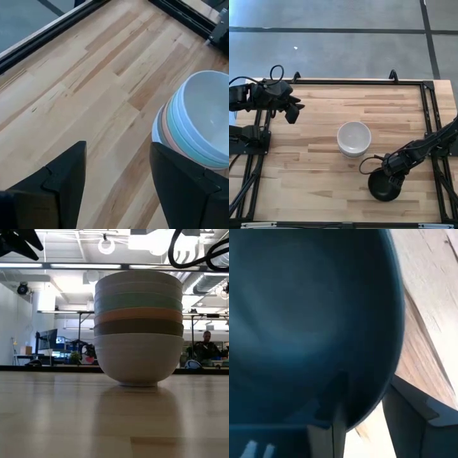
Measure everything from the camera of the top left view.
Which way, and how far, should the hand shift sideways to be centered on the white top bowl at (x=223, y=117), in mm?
Approximately 196 mm to the right.
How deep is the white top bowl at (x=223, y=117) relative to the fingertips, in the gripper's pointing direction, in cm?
Approximately 23.4 cm.
